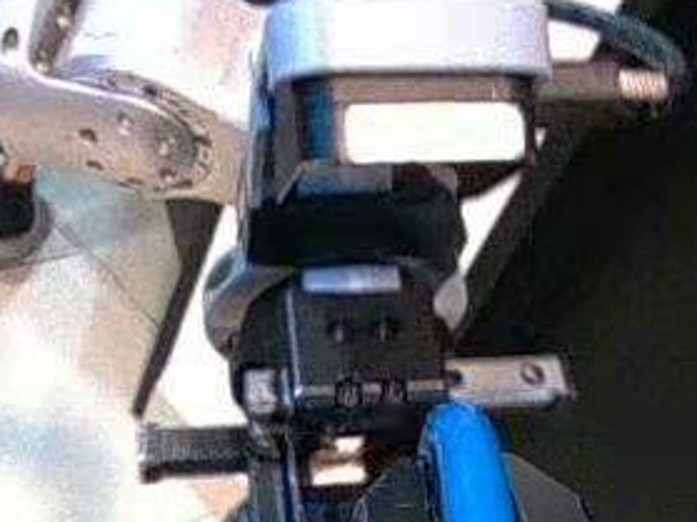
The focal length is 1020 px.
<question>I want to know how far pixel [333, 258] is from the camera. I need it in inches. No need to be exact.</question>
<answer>9 in</answer>
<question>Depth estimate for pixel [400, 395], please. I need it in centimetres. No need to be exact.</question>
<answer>21 cm</answer>
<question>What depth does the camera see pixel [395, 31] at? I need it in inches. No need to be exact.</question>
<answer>6 in</answer>
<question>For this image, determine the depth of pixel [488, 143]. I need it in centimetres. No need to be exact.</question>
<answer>16 cm</answer>
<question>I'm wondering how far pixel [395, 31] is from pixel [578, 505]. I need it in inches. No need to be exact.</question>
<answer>4 in</answer>
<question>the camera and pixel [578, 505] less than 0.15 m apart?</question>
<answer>Yes</answer>
